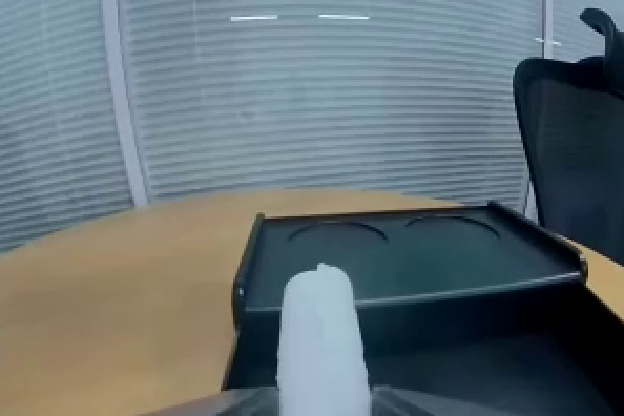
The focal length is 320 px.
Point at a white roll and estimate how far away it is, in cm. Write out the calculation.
Position in the image: (320, 372)
Endpoints: (278, 372), (366, 372)
Apparent size = 366 - 278 = 88 px
Physical size ~ 3.3 cm
Distance = focal length * physical size / apparent size = 320 * 3.3 / 88 = 12.0 cm
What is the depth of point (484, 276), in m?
0.19
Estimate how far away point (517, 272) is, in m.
0.19
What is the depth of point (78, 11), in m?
0.46
